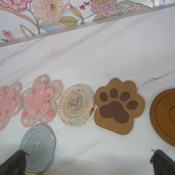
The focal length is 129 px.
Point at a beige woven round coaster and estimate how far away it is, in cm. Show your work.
Pixel: (76, 105)
Opposite edges: (75, 84), (76, 126)
Apparent size = sqrt((76 - 75)**2 + (126 - 84)**2) = 42 px
Real size ~ 10.5 cm
Depth = focal length * real size / apparent size = 129 * 10.5 / 42 = 32.2 cm
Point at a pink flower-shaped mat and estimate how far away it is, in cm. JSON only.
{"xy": [5, 106], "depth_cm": 42.5}
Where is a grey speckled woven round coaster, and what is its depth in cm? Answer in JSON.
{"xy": [37, 146], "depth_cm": 32.3}
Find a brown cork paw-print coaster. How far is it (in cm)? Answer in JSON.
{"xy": [118, 106], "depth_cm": 29.9}
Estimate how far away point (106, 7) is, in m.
0.45
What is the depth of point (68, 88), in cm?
37.5
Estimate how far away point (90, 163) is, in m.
0.27
